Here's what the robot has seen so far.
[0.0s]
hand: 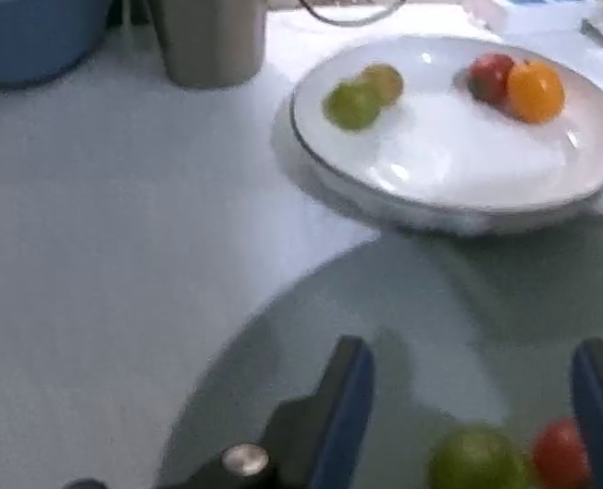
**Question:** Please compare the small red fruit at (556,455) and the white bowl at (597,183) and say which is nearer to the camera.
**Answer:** The small red fruit is closer to the camera.

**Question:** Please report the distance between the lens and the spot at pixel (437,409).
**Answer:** Roughly 0.190 m.

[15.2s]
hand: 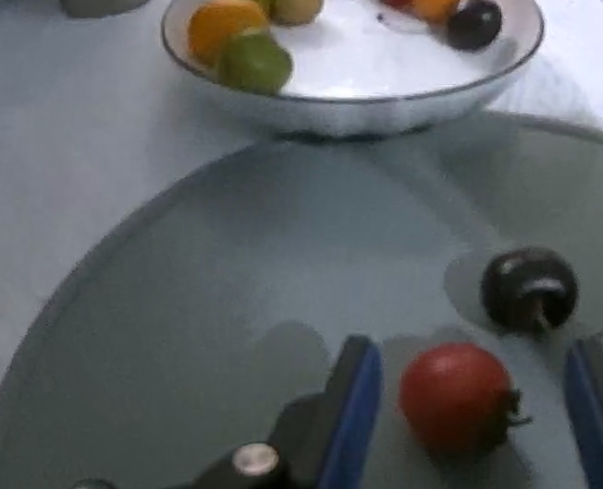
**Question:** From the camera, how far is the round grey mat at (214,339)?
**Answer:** 0.167 m from the camera.

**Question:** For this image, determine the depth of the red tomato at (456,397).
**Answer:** The red tomato at (456,397) sits about 0.125 m away.

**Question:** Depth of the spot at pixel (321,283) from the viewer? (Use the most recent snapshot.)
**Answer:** Estimated at 0.178 m.

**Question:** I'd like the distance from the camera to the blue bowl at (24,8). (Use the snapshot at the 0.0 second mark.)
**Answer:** Approximately 0.305 m.

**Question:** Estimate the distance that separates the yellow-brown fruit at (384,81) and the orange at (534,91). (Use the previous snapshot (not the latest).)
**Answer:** I get 0.084 m.

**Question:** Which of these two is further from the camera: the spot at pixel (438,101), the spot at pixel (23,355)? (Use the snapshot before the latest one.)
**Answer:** the spot at pixel (438,101)

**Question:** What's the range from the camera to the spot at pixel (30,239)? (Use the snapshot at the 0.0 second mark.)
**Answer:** Roughly 0.263 m.

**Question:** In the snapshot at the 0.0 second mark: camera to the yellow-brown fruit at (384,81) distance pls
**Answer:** Looks like 0.306 m.

